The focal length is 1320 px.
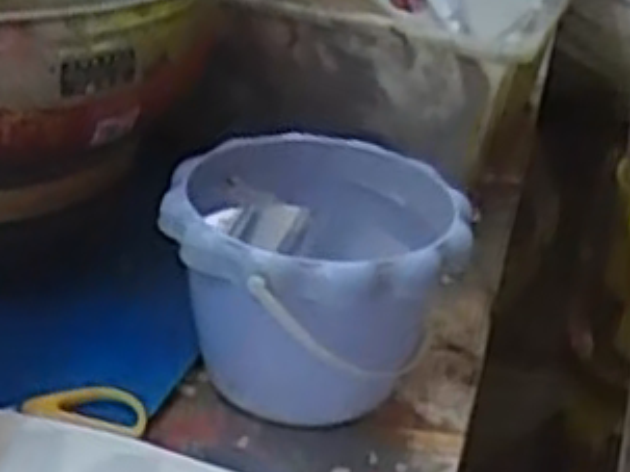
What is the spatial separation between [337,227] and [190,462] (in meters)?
0.179

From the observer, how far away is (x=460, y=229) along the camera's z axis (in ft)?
2.202

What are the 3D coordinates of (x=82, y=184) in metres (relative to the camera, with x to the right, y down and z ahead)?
(-0.130, -0.029, 0.741)

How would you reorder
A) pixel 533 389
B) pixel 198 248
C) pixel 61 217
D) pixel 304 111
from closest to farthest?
pixel 198 248 < pixel 61 217 < pixel 304 111 < pixel 533 389

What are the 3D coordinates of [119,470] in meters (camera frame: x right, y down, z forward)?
(-0.095, 0.115, 0.643)

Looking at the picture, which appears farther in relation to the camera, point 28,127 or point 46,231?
point 46,231

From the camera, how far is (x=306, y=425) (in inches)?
28.08

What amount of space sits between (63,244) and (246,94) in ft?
0.679

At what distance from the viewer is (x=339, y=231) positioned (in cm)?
76.7

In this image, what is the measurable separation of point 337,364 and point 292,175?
140 mm

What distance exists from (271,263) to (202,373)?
14.5 centimetres

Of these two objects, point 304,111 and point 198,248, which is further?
point 304,111

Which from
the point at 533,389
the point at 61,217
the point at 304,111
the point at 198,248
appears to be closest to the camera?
the point at 198,248

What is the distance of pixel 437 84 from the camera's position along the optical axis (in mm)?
890

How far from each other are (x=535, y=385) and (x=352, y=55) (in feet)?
1.108

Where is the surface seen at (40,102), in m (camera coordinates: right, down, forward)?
(-0.136, -0.066, 0.659)

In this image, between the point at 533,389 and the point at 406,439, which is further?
the point at 533,389

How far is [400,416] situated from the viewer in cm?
72.2

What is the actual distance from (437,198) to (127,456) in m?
0.224

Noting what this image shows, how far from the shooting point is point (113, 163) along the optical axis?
738mm

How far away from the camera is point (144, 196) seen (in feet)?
3.162

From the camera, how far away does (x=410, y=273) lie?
0.646m

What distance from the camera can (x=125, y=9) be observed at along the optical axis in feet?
2.177
